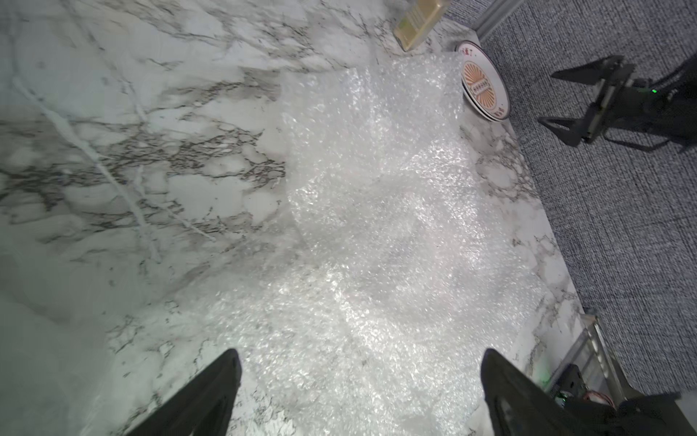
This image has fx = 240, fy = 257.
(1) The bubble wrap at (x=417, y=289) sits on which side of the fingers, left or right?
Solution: Right.
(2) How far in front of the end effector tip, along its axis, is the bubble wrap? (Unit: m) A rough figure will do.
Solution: 0.17 m.
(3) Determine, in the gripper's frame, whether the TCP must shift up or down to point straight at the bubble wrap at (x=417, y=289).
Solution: Down.
